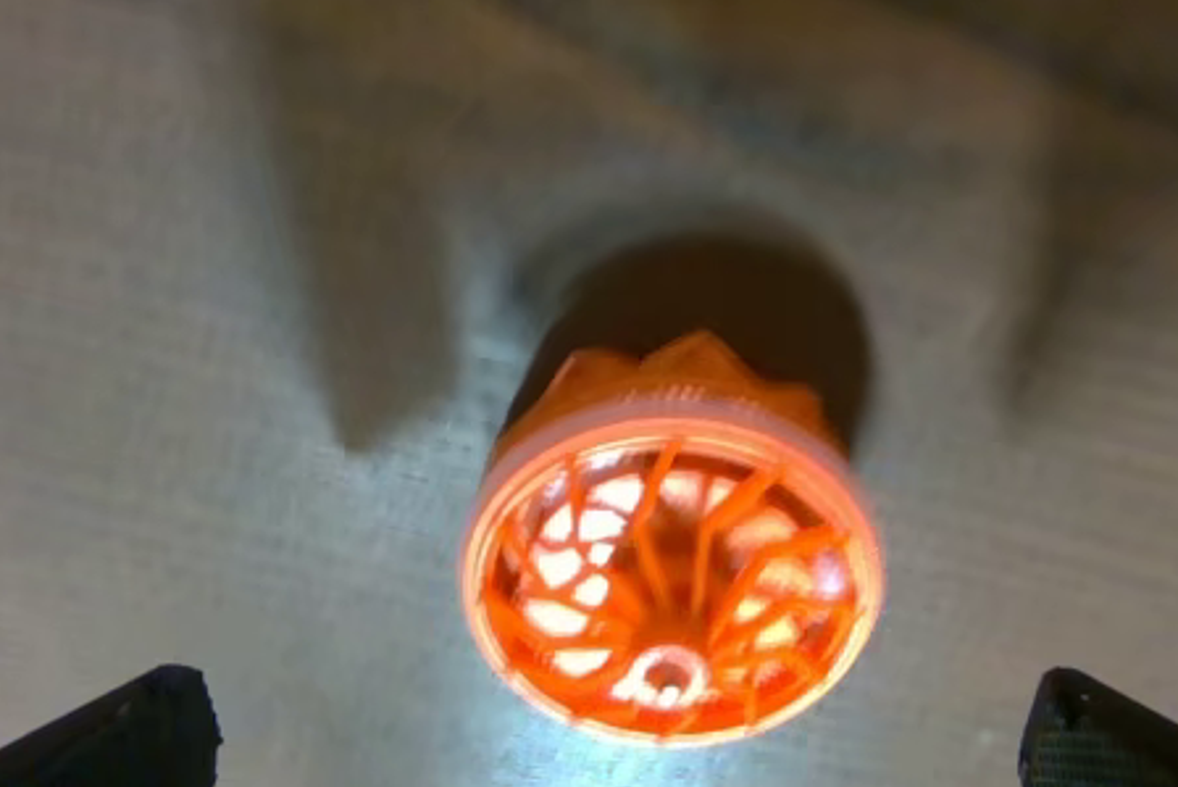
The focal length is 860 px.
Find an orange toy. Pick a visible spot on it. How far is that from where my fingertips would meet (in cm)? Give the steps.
Where the fingertips would meet: at (595, 715), depth ≈ 9.5 cm
Orange toy: at (677, 556), depth ≈ 9.7 cm
Forward = object depth - fingertip depth = 9.7 - 9.5 = 0.2 cm
Right of the fingertips ≈ 0.9 cm
Down from the fingertips ≈ -1.7 cm
Distance = sqrt(forward^2 + right^2 + down^2) = sqrt(0.2^2 + 0.9^2 + (-1.7)^2) = 1.9 cm
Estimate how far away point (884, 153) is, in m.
0.100
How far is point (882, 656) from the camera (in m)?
0.136
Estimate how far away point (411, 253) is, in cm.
10.8
